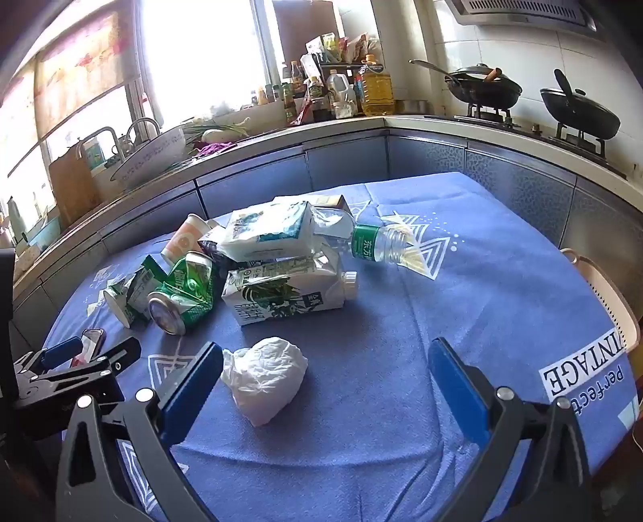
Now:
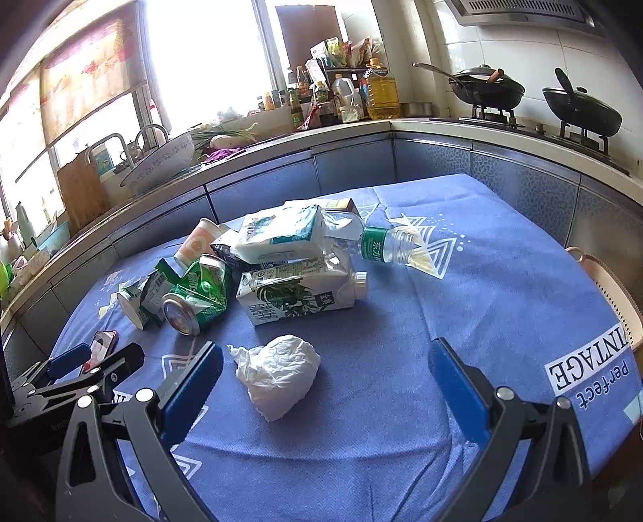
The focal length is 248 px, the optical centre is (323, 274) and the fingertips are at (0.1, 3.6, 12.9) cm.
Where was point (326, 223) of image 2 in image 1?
[315, 220]
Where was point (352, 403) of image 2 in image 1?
[340, 408]
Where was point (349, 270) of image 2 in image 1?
[339, 270]
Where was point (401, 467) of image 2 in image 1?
[391, 475]
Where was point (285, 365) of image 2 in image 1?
[271, 369]
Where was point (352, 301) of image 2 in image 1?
[341, 302]
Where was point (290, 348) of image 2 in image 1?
[276, 351]
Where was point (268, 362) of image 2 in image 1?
[253, 366]
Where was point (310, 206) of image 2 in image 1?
[299, 203]
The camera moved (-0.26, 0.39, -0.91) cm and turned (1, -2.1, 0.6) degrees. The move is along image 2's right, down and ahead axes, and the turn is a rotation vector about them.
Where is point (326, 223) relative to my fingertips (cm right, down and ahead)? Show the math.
Match in image 1: (315, 220)
Lens distortion: small
Corrected for the turn = (315, 220) rotated by (-1, 2.1, -0.6) degrees = (324, 225)
Parallax in x = 324 − 326 = -2 px, too small to triangulate
Depth by eye ≈ 30.1 cm
Right of the camera = (x − centre x) × depth / focal length = (326 − 323) × 30.1 / 248 = 0.4 cm
Down from the camera = (y − centre y) × depth / focal length = (223 − 274) × 30.1 / 248 = -6.2 cm
Offset = (right, down, depth) − fingertips = (0.4, -6.2, 30.1) − (0.1, 3.6, 12.9) = (0.3, -9.8, 17.2) cm
If I closed now, would that point be between the fingertips? no
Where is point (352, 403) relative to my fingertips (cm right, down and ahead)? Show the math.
Match in image 1: (340, 408)
Lens distortion: too large to triangulate
Depth by eye ≈ 18.6 cm
Right of the camera ≈ 2.4 cm
Down from the camera ≈ 10.7 cm
Offset = (right, down, depth) − fingertips = (2.4, 10.7, 18.6) − (0.1, 3.6, 12.9) = (2.3, 7.1, 5.7) cm
If I closed now, would that point be between the fingertips? no
